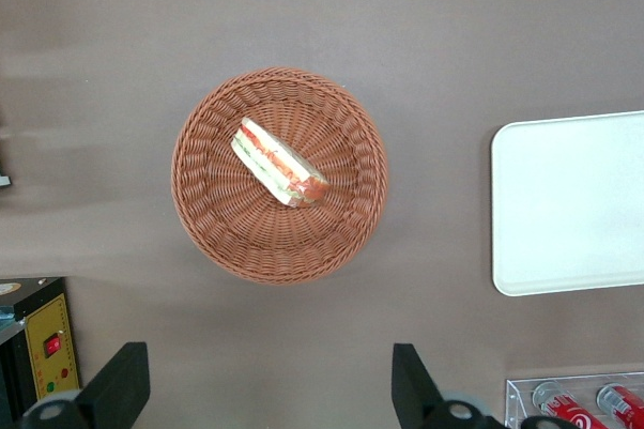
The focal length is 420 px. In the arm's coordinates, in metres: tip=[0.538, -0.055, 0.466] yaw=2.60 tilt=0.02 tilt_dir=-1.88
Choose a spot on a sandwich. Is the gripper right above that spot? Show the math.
Sandwich: pixel (278, 163)
Where the gripper would land: (295, 204)
Offset right in the image ≈ -0.018 m
Offset up in the image ≈ 0.064 m
Image right, in the arm's axes = (cos(yaw), sin(yaw)) = (cos(2.60), sin(2.60)) = (-0.857, 0.516)
Image up, in the arm's axes = (-sin(yaw), cos(yaw)) = (-0.516, -0.857)
Move = offset right × image right + offset up × image up = -0.018 × (-0.857, 0.516) + 0.064 × (-0.516, -0.857) = (-0.018, -0.064) m
New position = tip + move = (0.538, -0.055) + (-0.018, -0.064) = (0.520, -0.119) m
Length of the move = √((-0.018)² + (-0.064)²) = 0.066 m
Lined up (within 0.02 m)? 0.066 ≥ 0.02, so no
